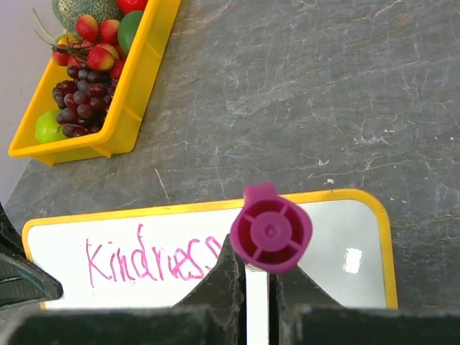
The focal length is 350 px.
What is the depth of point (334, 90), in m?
0.395
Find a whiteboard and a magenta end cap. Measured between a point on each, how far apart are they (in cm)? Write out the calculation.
Whiteboard: at (144, 258), depth ≈ 25.3 cm
Magenta end cap: at (272, 228), depth ≈ 8.2 cm
Offset in the image plane ≈ 9.6 cm
Depth offset = 25.3 − 8.2 = 17.1 cm
Straight-line distance = √(offset in the image plane² + depth offset²) = √(9.6² + 17.1²) = 19.6 cm
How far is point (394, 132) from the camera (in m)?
0.341
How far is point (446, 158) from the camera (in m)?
0.309
